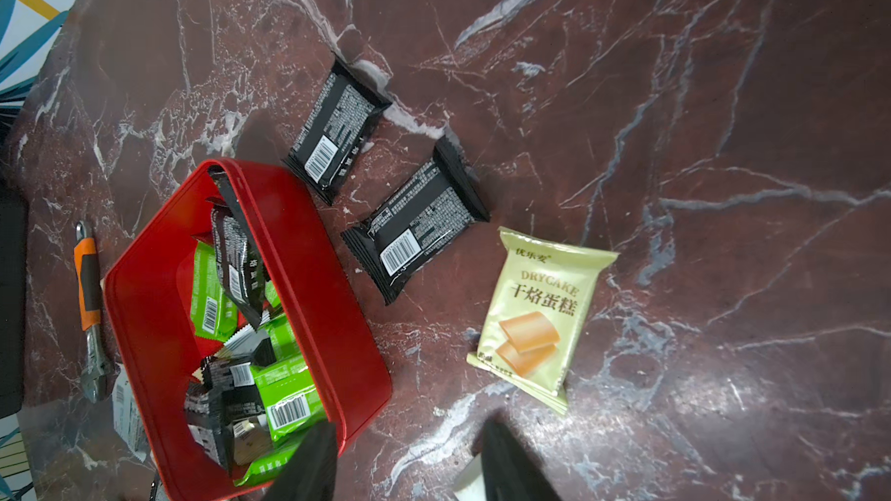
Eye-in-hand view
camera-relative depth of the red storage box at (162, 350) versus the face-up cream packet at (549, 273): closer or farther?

Farther

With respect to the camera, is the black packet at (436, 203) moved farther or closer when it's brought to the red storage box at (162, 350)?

Farther

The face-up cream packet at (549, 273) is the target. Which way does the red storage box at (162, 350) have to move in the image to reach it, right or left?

Right

